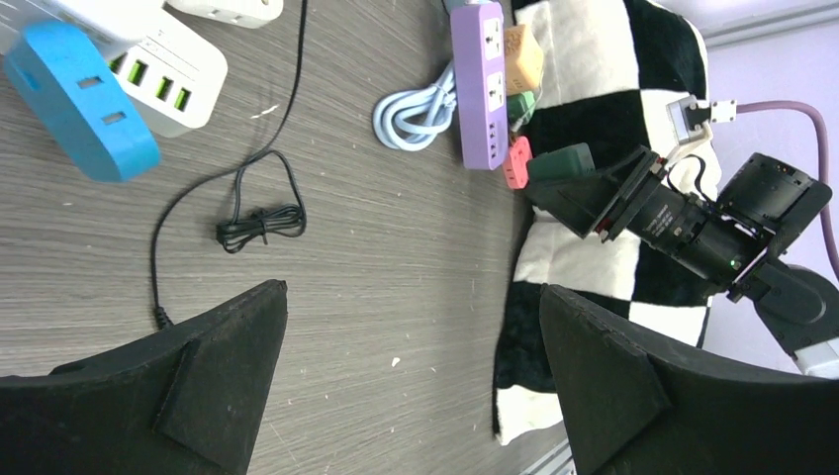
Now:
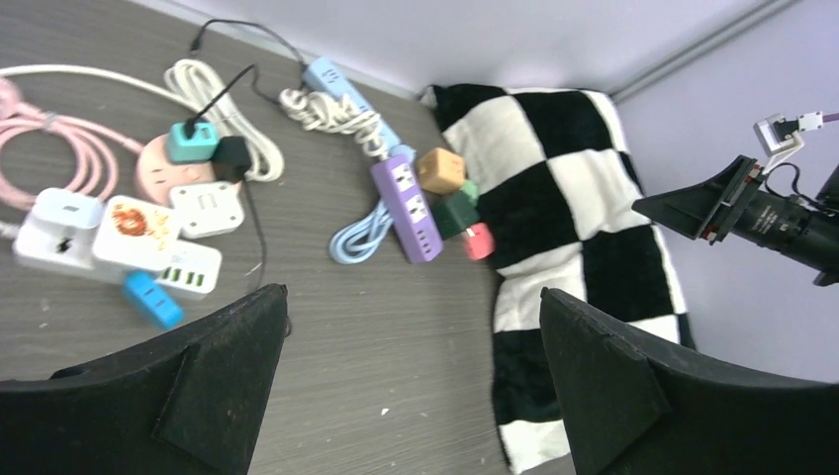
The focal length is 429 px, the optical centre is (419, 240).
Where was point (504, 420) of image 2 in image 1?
[503, 383]
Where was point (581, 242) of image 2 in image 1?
hidden
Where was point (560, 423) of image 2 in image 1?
[556, 398]
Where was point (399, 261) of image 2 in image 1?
[445, 164]
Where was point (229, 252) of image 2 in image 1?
[233, 69]
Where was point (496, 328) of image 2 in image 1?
[517, 275]
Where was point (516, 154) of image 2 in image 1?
[606, 70]
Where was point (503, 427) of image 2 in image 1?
[500, 391]
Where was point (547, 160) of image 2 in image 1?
[641, 90]
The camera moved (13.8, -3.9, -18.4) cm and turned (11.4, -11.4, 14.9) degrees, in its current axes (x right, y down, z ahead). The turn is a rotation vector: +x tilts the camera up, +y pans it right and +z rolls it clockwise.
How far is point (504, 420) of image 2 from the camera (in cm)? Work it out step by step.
Match in image 1: (503, 383)
Lens distortion: small
With the camera's turn undone = (503, 383) rotated by (-11.4, 11.4, -14.9) degrees = (662, 456)
Shift in x = 662 - 504 = 158 px
Pixels from centre = 662 - 419 = 243 px
Depth = (focal length × move right - pixels from centre × move ahead) / shift = (429 × 13.8 - 243 × (-18.4)) / 158 = (5920.2 - (-4471.2)) / 158 = 10391.4 / 158 = 65.8 cm
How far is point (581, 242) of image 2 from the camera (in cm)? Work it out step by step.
Match in image 1: hidden, so can't triangulate
Depth ≈ 66.9 cm
